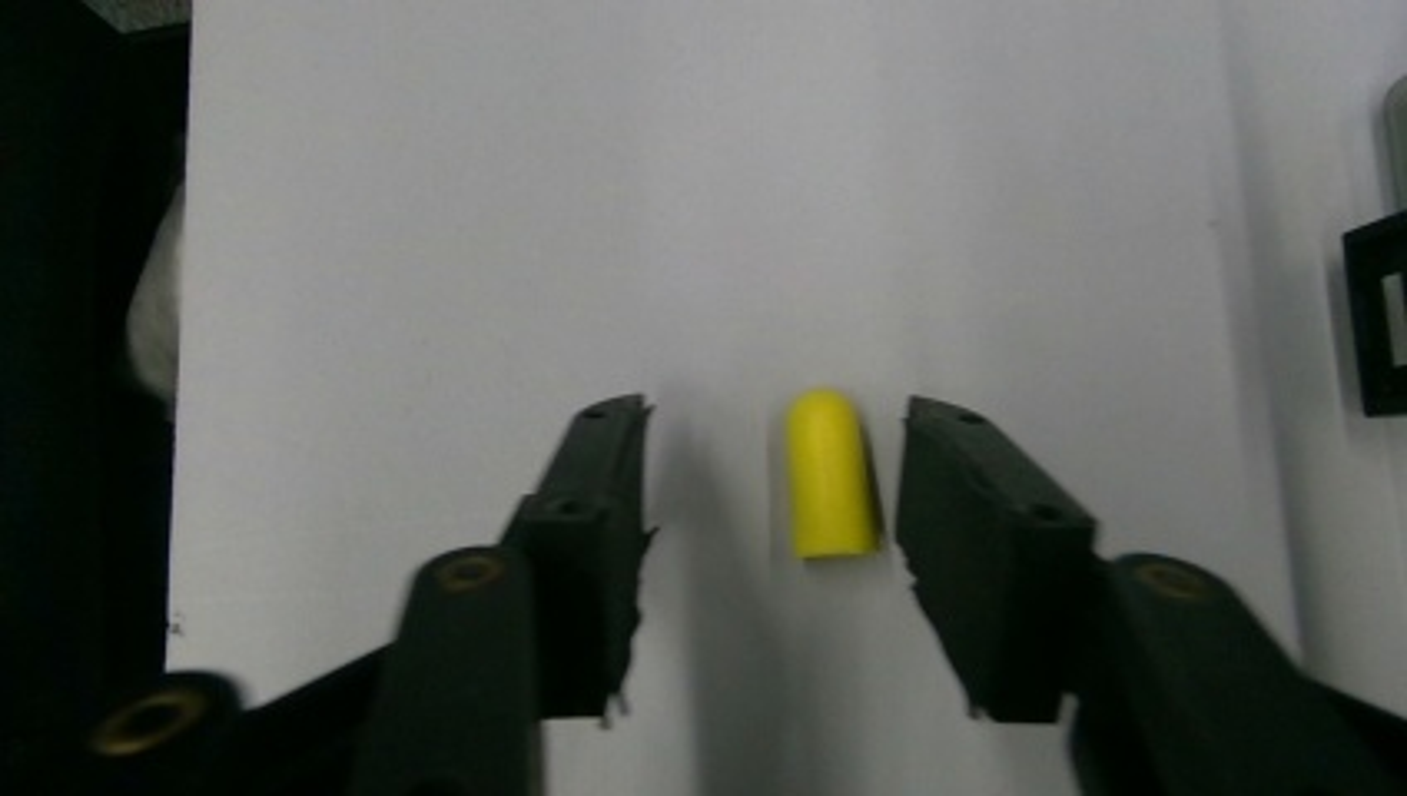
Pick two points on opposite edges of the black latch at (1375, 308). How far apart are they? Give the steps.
True size ≈ 2.6 cm
Edge pixels: (1375, 223), (1375, 416)
Size in the image = 416 - 223 = 193 px
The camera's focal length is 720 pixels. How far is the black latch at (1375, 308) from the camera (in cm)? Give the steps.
Depth = focal length · true size / size in the image = 720 · 2.6 / 193 = 9.7 cm
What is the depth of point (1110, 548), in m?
0.108
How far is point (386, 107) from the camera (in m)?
0.128
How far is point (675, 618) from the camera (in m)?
0.112
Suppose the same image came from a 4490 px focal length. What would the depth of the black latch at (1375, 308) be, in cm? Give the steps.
Depth = focal length · true size / size in the image = 4490 · 2.6 / 193 = 60.5 cm
